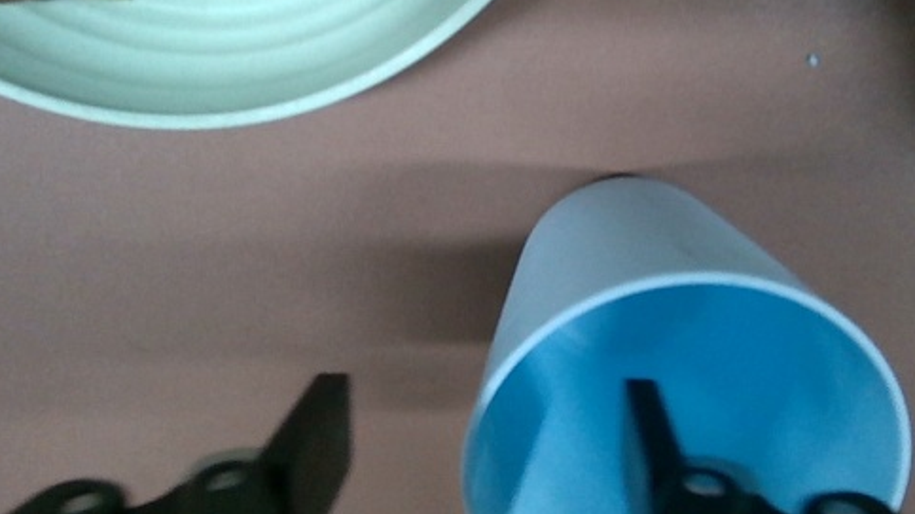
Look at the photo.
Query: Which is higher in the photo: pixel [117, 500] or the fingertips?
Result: the fingertips
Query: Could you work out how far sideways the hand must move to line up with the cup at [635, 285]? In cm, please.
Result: 2.7 cm right
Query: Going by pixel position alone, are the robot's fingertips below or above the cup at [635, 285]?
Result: below
